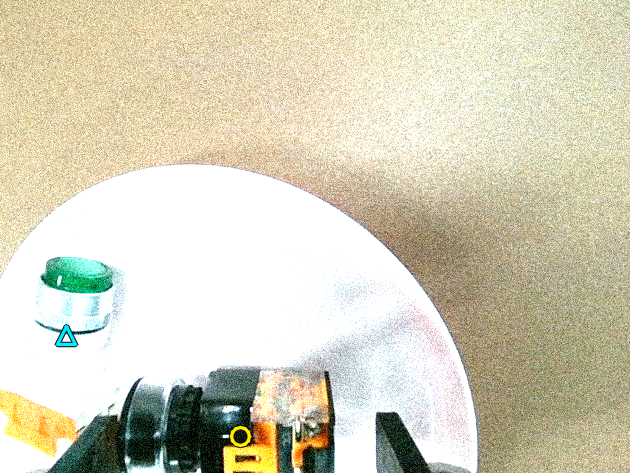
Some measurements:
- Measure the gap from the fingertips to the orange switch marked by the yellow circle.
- 32 mm.
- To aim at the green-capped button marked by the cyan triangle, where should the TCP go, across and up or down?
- Left 63 mm; up 35 mm.
